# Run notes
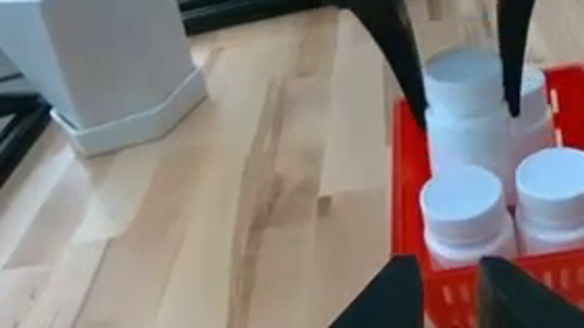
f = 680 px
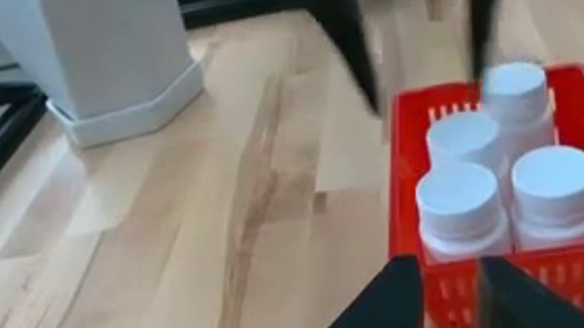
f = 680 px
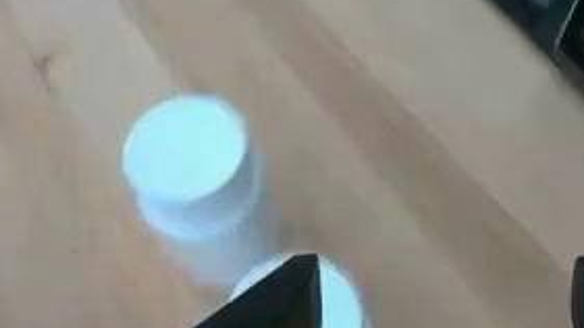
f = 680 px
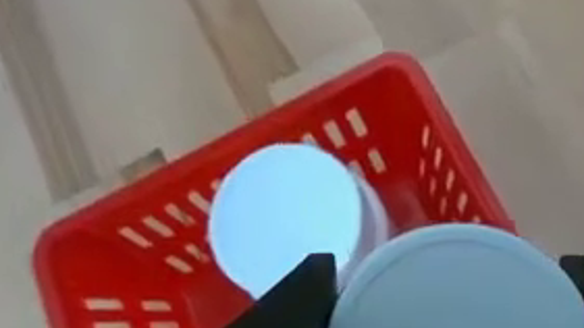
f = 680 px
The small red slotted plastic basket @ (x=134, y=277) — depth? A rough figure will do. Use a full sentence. Looking through the camera, the small red slotted plastic basket @ (x=134, y=277) is about 20 centimeters away.
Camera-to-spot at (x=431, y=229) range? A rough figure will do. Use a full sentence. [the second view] The spot at (x=431, y=229) lies at roughly 28 centimeters from the camera.
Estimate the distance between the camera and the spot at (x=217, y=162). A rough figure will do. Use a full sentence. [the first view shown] The photo places the spot at (x=217, y=162) at a depth of 51 centimeters.
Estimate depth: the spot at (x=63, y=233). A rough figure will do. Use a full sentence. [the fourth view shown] The distance between the lens and the spot at (x=63, y=233) is 18 centimeters.
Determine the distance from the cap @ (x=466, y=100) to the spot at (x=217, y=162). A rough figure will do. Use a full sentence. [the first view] Measured point to point, the cap @ (x=466, y=100) and the spot at (x=217, y=162) are 26 centimeters apart.
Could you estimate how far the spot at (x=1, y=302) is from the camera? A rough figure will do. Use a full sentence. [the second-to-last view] Measured from the camera, the spot at (x=1, y=302) is 25 centimeters away.
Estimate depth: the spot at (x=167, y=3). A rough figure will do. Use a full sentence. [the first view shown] Looking through the camera, the spot at (x=167, y=3) is about 56 centimeters away.
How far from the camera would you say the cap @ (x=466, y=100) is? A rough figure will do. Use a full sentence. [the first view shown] Relative to the camera, the cap @ (x=466, y=100) sits at a depth of 29 centimeters.
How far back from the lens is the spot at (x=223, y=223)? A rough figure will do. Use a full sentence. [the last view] From where the picture was taken, the spot at (x=223, y=223) is about 15 centimeters away.
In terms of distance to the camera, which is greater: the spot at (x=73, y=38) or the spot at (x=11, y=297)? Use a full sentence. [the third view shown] Between the spot at (x=73, y=38) and the spot at (x=11, y=297), the greater distance from the camera belongs to the spot at (x=73, y=38).
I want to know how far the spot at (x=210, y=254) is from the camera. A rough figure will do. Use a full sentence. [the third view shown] The spot at (x=210, y=254) appears at a camera distance of 22 centimeters.
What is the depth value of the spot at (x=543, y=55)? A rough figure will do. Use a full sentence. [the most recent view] Relative to the camera, the spot at (x=543, y=55) sits at a depth of 21 centimeters.
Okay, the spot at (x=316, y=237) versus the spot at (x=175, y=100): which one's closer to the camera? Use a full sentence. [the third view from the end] Comparing the spot at (x=316, y=237) and the spot at (x=175, y=100), the smaller distance from the camera belongs to the spot at (x=316, y=237).
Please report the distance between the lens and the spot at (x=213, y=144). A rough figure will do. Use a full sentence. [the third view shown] The depth of the spot at (x=213, y=144) is 19 centimeters.
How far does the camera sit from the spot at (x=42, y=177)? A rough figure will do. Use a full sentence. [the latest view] The depth of the spot at (x=42, y=177) is 25 centimeters.
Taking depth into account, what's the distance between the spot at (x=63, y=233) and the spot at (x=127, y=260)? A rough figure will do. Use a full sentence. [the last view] The actual distance between the spot at (x=63, y=233) and the spot at (x=127, y=260) is close to 2 centimeters.
